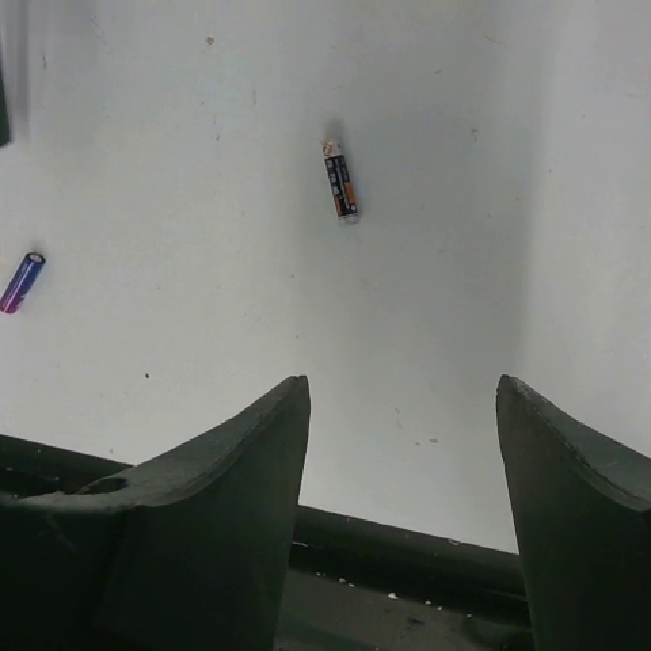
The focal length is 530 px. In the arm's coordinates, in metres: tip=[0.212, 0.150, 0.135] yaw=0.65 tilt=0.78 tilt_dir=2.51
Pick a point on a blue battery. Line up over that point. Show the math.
Blue battery: pixel (30, 267)
Where the gripper would land: (469, 329)
Gap right in the image: about -0.260 m
Gap up in the image: about 0.030 m
Image right, in the arm's axes = (cos(yaw), sin(yaw)) = (cos(0.65), sin(0.65)) = (0.796, 0.605)
Image up, in the arm's axes = (-sin(yaw), cos(yaw)) = (-0.605, 0.796)
Move = gap right * image right + gap up * image up = -0.260 * (0.796, 0.605) + 0.030 * (-0.605, 0.796) = (-0.225, -0.133) m
Target = tip + move = (0.212, 0.150) + (-0.225, -0.133) = (-0.013, 0.017) m
Distance to move = sqrt((-0.225)^2 + (-0.133)^2) = 0.261 m
Lined up to begin with (within 0.02 m)? 0.261 >= 0.02, so no
